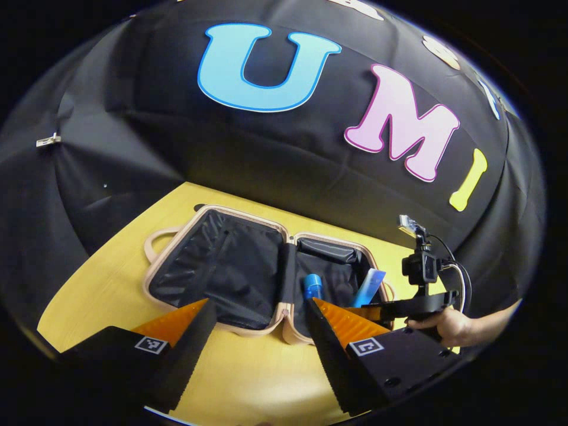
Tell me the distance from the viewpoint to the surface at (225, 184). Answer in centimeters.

Roughly 56.7 centimeters from the viewpoint.

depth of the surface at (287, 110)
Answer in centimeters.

Roughly 37.0 centimeters from the viewpoint.

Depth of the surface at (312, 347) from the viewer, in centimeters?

I'd say 25.3 centimeters.

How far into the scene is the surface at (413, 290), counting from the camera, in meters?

Close to 0.471 meters.

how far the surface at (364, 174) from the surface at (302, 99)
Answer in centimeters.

Approximately 26.8 centimeters.

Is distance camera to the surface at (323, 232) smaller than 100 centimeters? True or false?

true

